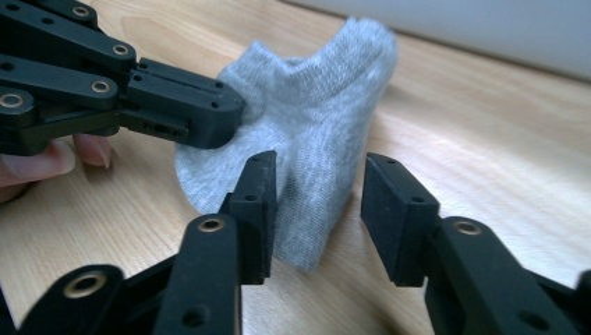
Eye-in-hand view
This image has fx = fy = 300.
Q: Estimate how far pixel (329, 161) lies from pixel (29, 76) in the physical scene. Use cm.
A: 9.1 centimetres
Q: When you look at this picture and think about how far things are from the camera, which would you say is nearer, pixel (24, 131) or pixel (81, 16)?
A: pixel (24, 131)
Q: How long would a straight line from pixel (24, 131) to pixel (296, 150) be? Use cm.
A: 7.7 centimetres
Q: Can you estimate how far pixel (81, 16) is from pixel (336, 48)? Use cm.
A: 9.8 centimetres
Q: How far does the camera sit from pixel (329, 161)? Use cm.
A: 8.6 centimetres
